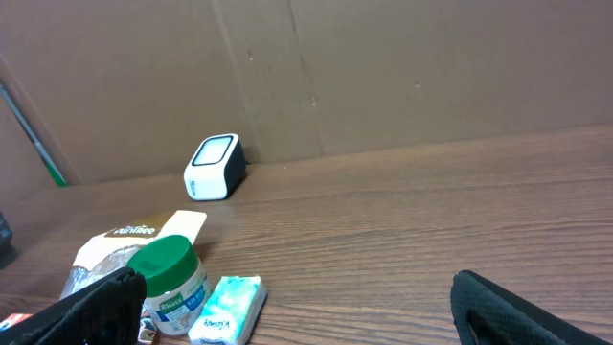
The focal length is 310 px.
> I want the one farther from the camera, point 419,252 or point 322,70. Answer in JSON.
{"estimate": "point 322,70"}
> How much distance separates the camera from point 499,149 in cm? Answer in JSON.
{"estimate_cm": 50.5}
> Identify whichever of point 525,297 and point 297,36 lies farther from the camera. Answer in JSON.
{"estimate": "point 297,36"}
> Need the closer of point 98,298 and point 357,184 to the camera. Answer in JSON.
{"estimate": "point 98,298"}
